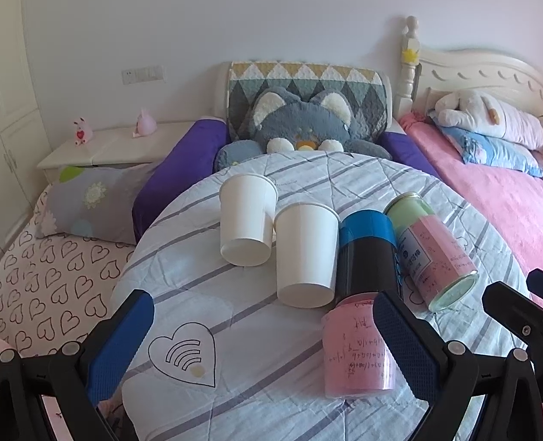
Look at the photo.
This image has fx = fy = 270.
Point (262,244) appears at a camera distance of 26 cm.
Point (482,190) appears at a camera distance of 67 cm.
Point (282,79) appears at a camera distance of 96 cm.
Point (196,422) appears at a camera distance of 16 cm.
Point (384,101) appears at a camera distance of 95 cm.
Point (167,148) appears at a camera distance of 105 cm.
